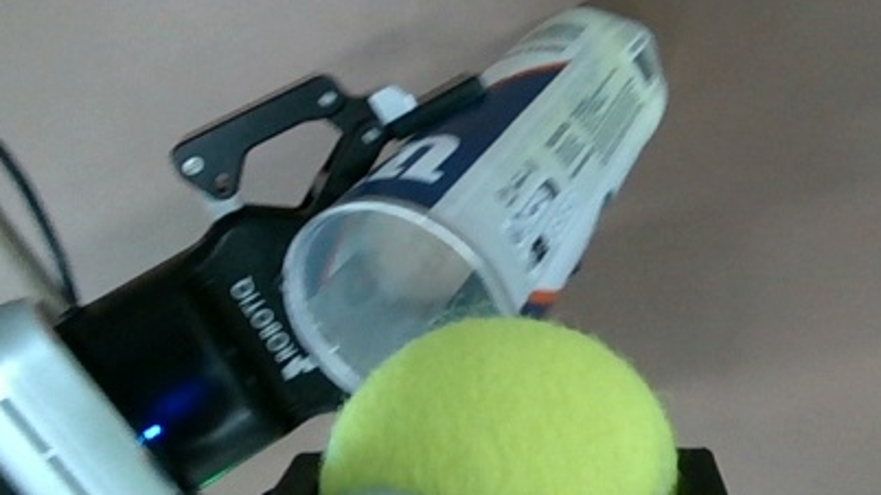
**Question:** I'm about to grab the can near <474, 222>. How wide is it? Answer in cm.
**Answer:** 6.4 cm

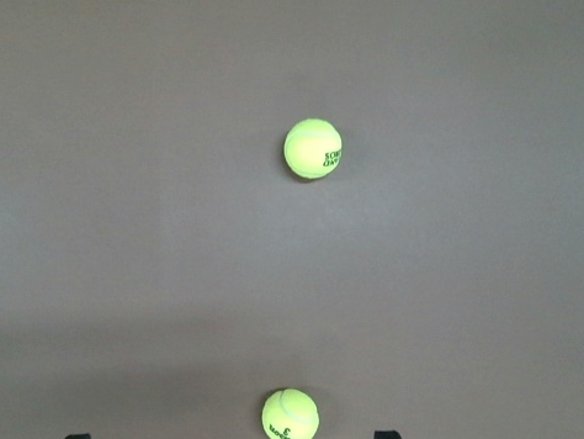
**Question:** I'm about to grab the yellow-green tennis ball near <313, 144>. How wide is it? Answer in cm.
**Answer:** 6.4 cm

